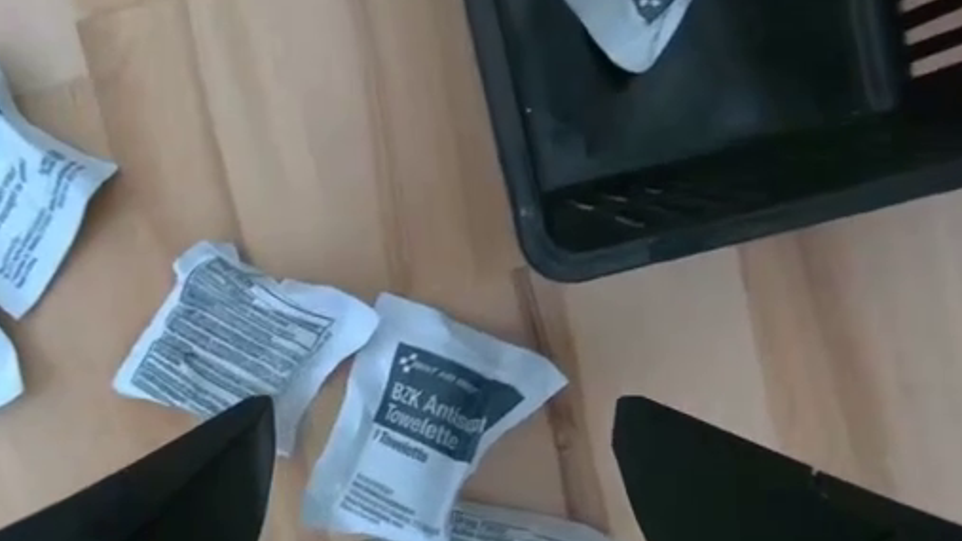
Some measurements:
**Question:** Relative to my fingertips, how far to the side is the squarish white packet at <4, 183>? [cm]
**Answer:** left by 10.0

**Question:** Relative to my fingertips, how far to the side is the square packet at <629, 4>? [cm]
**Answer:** right by 4.0

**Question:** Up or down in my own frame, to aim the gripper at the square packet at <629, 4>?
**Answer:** up

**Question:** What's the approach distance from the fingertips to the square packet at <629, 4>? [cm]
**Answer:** 5.1

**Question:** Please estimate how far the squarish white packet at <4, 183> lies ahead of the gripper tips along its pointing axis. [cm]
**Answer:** 4.6

